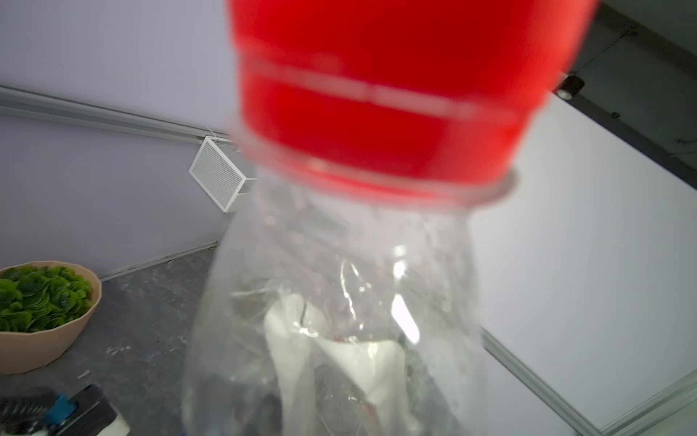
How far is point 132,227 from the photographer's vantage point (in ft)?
1.976

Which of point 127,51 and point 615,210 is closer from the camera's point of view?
point 127,51

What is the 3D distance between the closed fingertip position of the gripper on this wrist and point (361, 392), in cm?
4.8

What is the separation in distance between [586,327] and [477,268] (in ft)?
0.929

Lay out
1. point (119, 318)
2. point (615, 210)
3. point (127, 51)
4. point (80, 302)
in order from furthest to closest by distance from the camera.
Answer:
point (615, 210) > point (119, 318) > point (80, 302) > point (127, 51)

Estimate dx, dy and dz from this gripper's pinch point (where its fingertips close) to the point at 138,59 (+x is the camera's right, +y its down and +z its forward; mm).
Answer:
(-358, -286, 314)

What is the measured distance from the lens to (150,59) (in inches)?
16.55

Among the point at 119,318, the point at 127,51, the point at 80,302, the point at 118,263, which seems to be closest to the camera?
the point at 127,51

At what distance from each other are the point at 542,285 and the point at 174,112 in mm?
955

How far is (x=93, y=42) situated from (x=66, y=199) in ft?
0.922

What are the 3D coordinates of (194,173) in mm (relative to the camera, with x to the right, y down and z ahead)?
(-382, -84, 588)

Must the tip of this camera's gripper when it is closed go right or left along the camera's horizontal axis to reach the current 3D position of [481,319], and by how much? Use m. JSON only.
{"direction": "right", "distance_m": 0.370}

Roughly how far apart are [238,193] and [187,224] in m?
0.314

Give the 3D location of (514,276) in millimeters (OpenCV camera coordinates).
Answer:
(439, 167, 661)

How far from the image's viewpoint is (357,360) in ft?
0.404

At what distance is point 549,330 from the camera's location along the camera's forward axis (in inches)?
25.54

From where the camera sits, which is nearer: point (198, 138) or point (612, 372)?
point (198, 138)

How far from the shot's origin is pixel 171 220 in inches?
27.05

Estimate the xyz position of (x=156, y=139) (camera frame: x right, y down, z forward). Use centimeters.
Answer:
(-41.5, -13.9, 51.6)

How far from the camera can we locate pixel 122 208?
1.816ft

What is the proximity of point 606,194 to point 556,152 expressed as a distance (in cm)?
14.4

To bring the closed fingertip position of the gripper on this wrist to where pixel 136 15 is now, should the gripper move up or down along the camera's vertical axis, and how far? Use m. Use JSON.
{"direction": "up", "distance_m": 0.330}

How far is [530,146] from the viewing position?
621 millimetres

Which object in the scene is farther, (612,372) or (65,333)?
(612,372)

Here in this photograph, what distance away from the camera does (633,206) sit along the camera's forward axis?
57.1cm

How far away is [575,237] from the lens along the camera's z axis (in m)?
0.611

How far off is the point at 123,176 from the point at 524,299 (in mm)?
999
